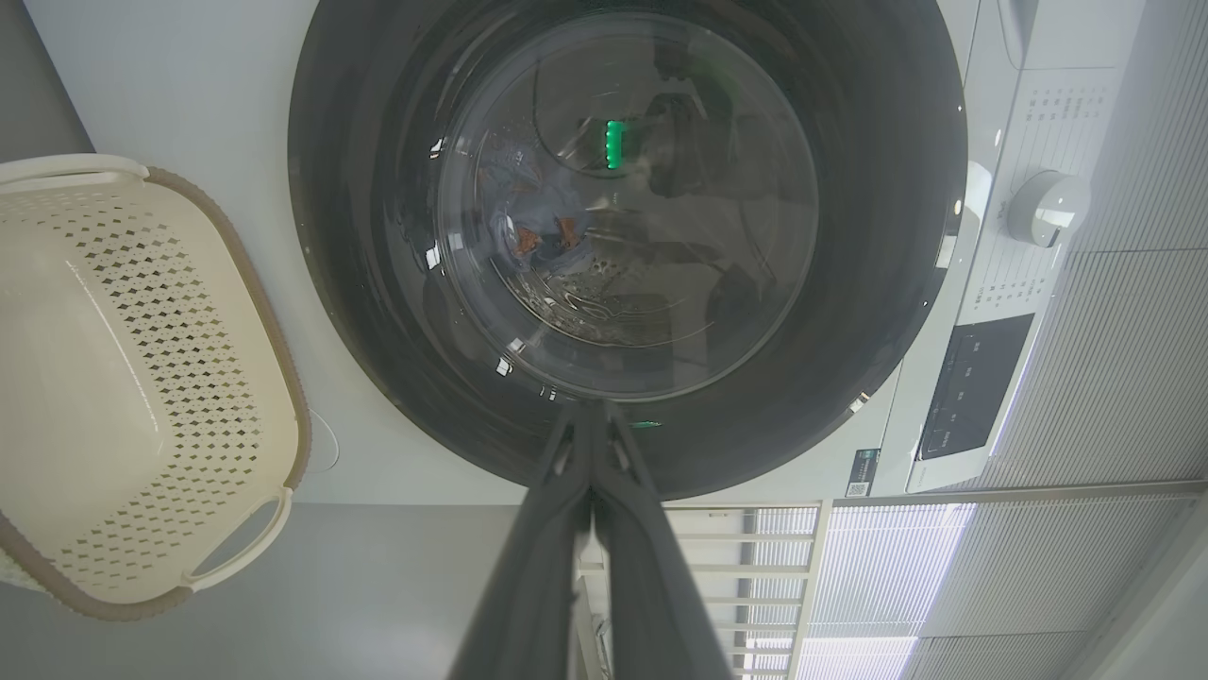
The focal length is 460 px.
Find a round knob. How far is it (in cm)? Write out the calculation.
Pixel: (1050, 204)
Edge pixels: (1040, 245), (1058, 172)
Size in pixels = sqrt((1058 - 1040)**2 + (245 - 172)**2) = 75 px
Real size ~ 5.5 cm
Distance from the camera = focal length * real size / size in pixels = 460 * 5.5 / 75 = 33.7 cm
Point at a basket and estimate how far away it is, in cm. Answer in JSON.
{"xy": [157, 423], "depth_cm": 42.8}
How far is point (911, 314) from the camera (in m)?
0.33
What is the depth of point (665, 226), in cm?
36.6
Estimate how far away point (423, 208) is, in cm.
35.6
